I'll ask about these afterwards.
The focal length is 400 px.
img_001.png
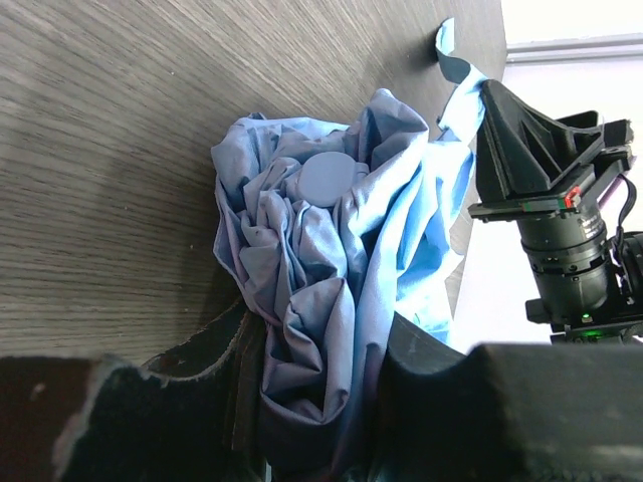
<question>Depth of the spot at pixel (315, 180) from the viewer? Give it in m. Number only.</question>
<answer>0.107</answer>
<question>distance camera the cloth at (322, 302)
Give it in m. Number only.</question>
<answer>0.092</answer>
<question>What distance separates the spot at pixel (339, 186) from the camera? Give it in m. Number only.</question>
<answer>0.105</answer>
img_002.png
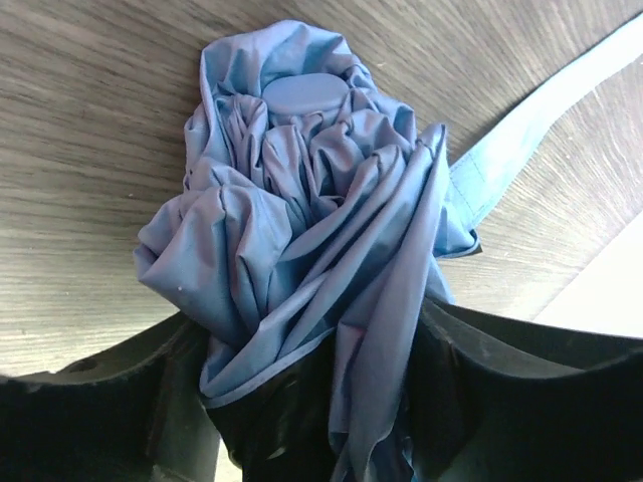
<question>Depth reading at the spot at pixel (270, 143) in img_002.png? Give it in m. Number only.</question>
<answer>0.091</answer>
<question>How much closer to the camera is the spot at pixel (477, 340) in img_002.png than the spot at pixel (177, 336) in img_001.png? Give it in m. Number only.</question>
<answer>0.068</answer>
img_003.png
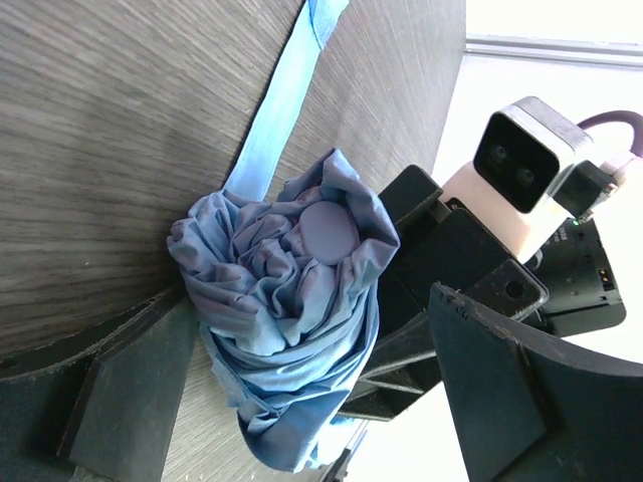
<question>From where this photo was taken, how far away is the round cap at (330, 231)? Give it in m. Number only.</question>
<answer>0.118</answer>
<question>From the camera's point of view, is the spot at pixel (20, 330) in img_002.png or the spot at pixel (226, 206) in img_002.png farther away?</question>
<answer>spot at pixel (20, 330) in img_002.png</answer>
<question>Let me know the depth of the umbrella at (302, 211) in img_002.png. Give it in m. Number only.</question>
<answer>0.093</answer>
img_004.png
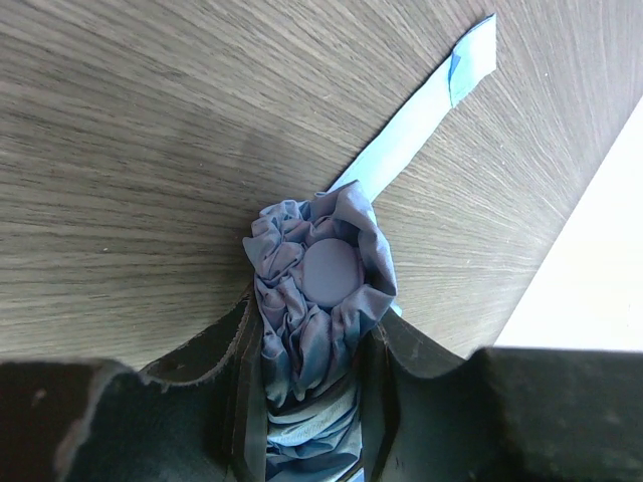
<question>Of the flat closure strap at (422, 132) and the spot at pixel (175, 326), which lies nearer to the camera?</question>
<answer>spot at pixel (175, 326)</answer>
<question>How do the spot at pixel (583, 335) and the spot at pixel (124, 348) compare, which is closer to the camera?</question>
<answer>spot at pixel (124, 348)</answer>
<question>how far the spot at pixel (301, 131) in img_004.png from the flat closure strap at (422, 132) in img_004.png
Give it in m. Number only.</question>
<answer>0.080</answer>
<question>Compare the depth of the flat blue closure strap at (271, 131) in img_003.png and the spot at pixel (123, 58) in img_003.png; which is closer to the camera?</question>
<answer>spot at pixel (123, 58) in img_003.png</answer>
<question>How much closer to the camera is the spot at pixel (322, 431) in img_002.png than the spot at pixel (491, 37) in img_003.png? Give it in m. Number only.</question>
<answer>0.620</answer>
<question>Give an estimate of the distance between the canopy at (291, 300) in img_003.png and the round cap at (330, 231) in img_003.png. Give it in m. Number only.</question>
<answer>0.023</answer>
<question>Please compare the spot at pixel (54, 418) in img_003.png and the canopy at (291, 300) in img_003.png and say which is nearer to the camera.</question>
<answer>spot at pixel (54, 418) in img_003.png</answer>
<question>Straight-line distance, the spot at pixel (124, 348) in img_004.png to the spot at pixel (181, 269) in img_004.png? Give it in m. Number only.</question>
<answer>0.031</answer>
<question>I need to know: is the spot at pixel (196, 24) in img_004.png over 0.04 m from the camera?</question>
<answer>yes</answer>
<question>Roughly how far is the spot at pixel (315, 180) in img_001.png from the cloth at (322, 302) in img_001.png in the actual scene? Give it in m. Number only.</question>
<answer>0.034</answer>
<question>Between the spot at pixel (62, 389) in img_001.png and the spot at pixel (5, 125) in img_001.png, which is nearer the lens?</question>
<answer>spot at pixel (62, 389) in img_001.png</answer>
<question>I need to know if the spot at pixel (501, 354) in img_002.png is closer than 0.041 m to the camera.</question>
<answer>no</answer>
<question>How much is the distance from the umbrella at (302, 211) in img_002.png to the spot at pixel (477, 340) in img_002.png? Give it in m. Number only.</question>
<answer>0.049</answer>
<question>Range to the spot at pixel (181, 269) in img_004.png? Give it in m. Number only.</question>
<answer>0.127</answer>
